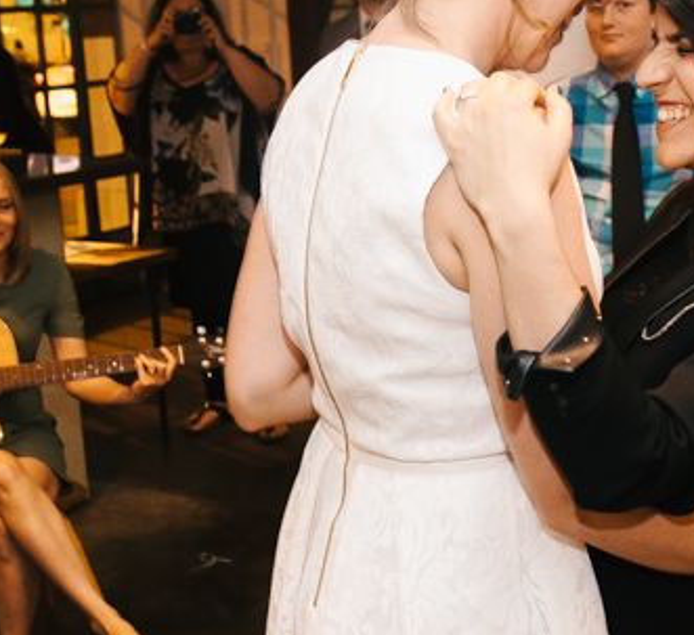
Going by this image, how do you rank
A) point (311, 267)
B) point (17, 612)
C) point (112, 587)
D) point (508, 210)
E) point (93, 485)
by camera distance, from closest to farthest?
1. point (508, 210)
2. point (311, 267)
3. point (17, 612)
4. point (112, 587)
5. point (93, 485)

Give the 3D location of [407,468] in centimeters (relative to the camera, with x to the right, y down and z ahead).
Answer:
(6, 14, 137)

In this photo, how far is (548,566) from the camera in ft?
4.48

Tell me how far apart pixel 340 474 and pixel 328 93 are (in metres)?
0.38

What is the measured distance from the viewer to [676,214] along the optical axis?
1.54 m

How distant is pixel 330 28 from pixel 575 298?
6962 millimetres

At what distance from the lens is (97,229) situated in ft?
27.5

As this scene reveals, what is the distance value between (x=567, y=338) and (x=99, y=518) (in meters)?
3.63

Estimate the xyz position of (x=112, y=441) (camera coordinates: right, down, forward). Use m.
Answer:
(-0.89, 0.47, 5.36)

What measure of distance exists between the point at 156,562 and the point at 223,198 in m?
1.55

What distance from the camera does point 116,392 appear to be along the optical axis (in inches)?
125

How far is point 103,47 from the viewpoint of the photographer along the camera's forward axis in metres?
8.77

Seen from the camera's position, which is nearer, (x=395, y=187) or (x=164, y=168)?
(x=395, y=187)

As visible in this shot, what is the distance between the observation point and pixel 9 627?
3.30 meters

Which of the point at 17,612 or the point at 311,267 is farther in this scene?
the point at 17,612

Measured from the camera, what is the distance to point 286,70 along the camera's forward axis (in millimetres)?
8592

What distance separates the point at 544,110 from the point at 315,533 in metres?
0.53

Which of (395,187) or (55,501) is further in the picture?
(55,501)

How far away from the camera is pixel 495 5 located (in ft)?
4.30

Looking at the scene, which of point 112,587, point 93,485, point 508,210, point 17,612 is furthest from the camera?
point 93,485

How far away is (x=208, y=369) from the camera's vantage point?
126 inches

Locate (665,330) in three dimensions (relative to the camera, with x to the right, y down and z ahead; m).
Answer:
(0.29, 0.01, 1.36)

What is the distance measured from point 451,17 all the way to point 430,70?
0.06m
